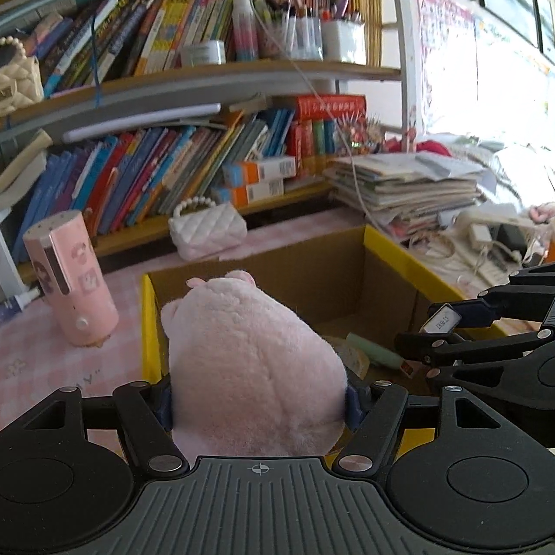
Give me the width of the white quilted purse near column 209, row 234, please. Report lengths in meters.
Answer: 0.126 m.
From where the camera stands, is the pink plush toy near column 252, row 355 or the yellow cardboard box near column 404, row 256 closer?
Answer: The pink plush toy.
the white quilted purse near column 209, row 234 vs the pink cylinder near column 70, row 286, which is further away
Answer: The white quilted purse.
